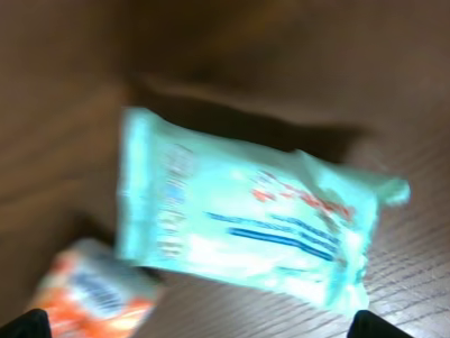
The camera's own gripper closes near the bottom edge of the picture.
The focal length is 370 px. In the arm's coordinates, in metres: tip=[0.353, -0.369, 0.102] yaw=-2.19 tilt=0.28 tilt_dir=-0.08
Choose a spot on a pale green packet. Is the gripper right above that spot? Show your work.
Pale green packet: pixel (249, 215)
Where the gripper would land: (217, 240)
Error right in the image ≈ 0.015 m
Error up in the image ≈ 0.014 m
Image right, in the arm's axes = (cos(yaw), sin(yaw)) = (cos(-2.19), sin(-2.19)) = (-0.580, -0.814)
Image up, in the arm's axes = (-sin(yaw), cos(yaw)) = (0.814, -0.580)
Move = error right * image right + error up * image up = 0.015 * (-0.580, -0.814) + 0.014 * (0.814, -0.580) = (0.003, -0.020) m
New position = tip + move = (0.353, -0.369) + (0.003, -0.020) = (0.356, -0.389) m
Distance to move = sqrt(0.003^2 + (-0.020)^2) = 0.02022 m
Lined up (within 0.02 m)? 0.02022 >= 0.02, so no
